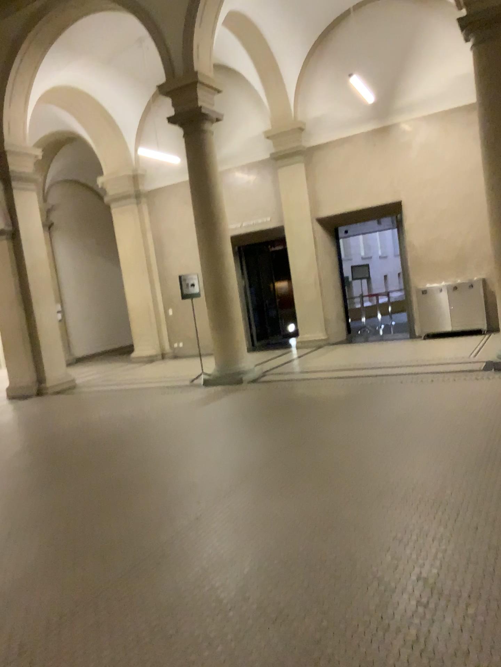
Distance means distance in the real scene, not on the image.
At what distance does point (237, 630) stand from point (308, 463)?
2.02 meters

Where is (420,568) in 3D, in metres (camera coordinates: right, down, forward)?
(0.80, 1.14, 2.62)

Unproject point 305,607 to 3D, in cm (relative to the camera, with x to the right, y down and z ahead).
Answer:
(24, 122, 243)

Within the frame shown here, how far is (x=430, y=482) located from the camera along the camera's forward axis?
11.8 feet

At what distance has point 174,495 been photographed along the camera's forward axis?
3988mm

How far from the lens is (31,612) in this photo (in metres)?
2.70

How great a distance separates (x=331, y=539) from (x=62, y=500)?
222 centimetres

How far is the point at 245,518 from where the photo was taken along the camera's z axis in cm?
343

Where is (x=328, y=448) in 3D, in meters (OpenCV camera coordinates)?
(0.65, 1.00, 4.58)

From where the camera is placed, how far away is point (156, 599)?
2660 millimetres

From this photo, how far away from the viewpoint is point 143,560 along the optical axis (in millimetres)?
3074

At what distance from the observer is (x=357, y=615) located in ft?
7.62

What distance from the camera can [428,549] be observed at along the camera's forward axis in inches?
109

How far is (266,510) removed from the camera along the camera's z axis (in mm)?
3508
